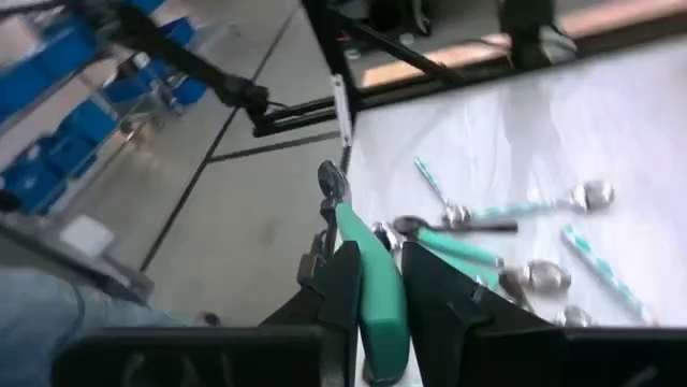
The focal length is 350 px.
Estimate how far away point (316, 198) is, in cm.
190.8
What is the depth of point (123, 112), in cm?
330.8
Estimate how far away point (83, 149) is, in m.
2.830
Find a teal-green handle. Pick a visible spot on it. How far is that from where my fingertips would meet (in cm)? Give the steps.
Where the fingertips would meet: at (378, 255), depth ≈ 10.9 cm
Teal-green handle: at (437, 241), depth ≈ 48.7 cm
Ahead = object depth - fingertip depth = 48.7 - 10.9 = 37.8 cm
Right of the fingertips ≈ 12.0 cm
Down from the fingertips ≈ 4.5 cm
Total distance = √(ahead² + right² + down²) = √(37.8² + 12.0² + 4.5²) = 39.9 cm
